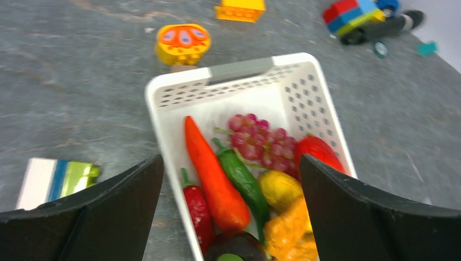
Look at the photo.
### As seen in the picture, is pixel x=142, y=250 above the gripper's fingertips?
No.

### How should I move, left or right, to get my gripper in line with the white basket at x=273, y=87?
Right.

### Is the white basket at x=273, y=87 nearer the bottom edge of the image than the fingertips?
No.

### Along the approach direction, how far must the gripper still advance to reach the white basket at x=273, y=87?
19.5 cm.

